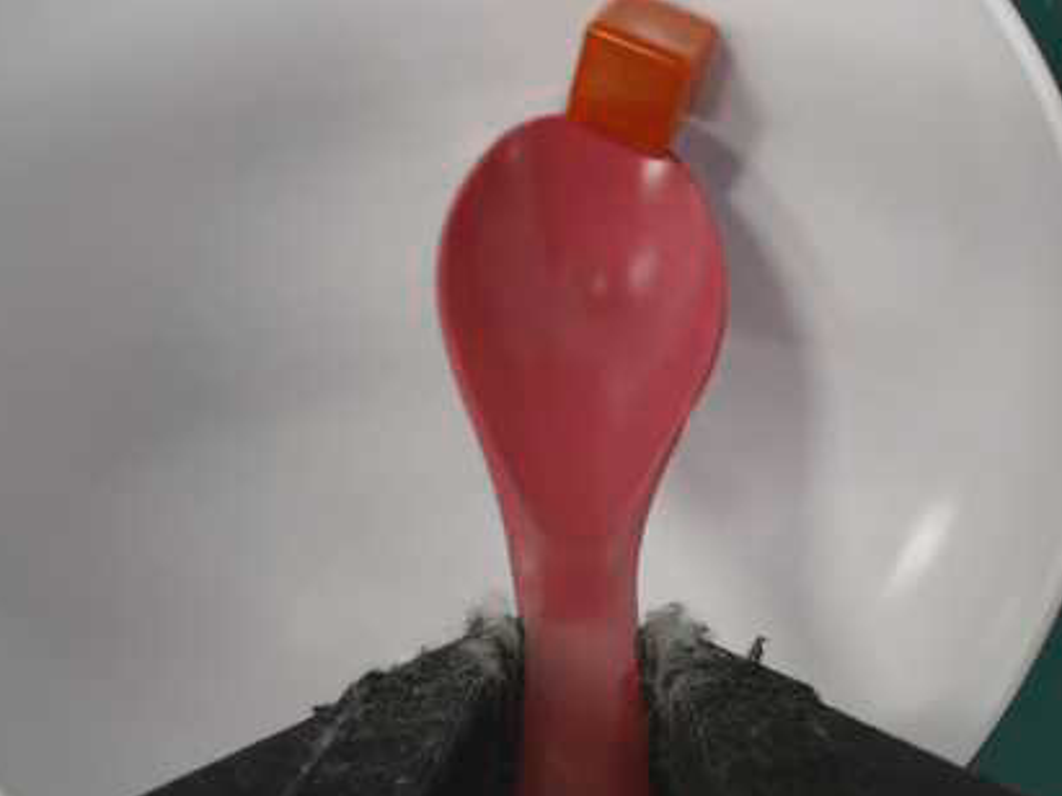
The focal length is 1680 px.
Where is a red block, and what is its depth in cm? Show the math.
Position in the image: (647, 73)
Opposite edges: (583, 45), (698, 98)
Size in the image = sqrt((698 - 583)**2 + (98 - 45)**2) = 127 px
Physical size ~ 1.6 cm
Depth = focal length * physical size / size in the image = 1680 * 1.6 / 127 = 21.2 cm
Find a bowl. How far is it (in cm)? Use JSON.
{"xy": [171, 422], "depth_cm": 24.2}
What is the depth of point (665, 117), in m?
0.216
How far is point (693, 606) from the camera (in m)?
0.236
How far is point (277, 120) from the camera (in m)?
0.238
